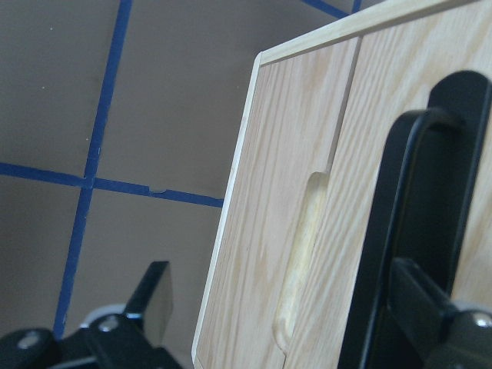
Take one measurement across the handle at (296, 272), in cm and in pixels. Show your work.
Real size ~ 12.5 cm
Opposite edges: (279, 346), (321, 173)
Size in pixels = sqrt((321 - 279)**2 + (346 - 173)**2) = 178 px
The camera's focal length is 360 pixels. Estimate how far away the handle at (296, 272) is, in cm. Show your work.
Distance = focal length * real size / size in pixels = 360 * 12.5 / 178 = 25.3 cm
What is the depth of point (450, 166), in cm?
15.3
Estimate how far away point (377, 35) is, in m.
0.217
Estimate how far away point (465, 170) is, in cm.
15.2
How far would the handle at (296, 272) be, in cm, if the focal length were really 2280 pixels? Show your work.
Distance = focal length * real size / size in pixels = 2280 * 12.5 / 178 = 160.1 cm
